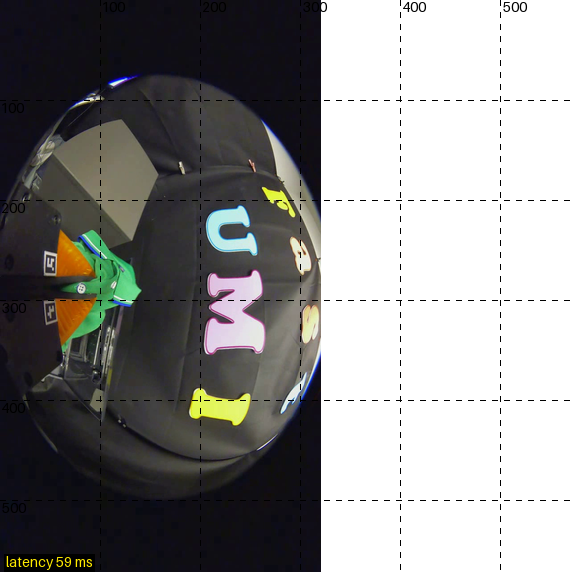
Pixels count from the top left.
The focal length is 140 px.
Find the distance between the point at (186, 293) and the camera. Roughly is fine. 0.65 m
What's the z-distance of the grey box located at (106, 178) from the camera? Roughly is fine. 0.21 m
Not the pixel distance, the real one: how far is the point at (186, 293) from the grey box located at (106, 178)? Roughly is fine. 0.57 m
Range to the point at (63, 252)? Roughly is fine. 0.08 m
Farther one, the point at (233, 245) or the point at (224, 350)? The point at (233, 245)
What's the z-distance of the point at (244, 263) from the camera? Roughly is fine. 0.53 m
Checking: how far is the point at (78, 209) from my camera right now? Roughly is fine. 0.21 m
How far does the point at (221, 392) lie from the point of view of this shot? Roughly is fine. 0.43 m
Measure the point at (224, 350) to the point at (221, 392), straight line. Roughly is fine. 0.19 m
